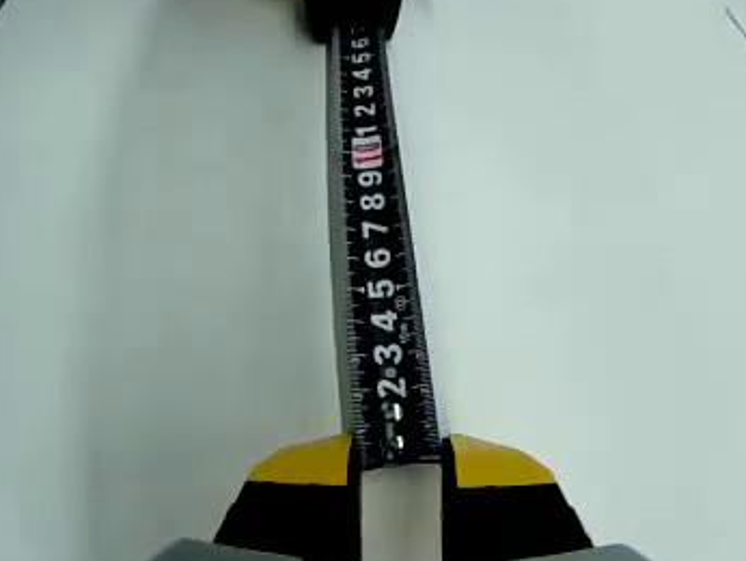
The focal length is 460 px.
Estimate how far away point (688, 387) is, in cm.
13.9
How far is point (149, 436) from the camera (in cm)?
12.1
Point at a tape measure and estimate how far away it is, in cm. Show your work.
Location: (382, 307)
Endpoints: (335, 251), (410, 241)
Apparent size = √((410 - 335)² + (251 - 241)²) = 76 px
Actual size ≈ 2.4 cm
Distance = focal length · actual size / apparent size = 460 · 2.4 / 76 = 14.5 cm
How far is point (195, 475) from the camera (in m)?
0.117
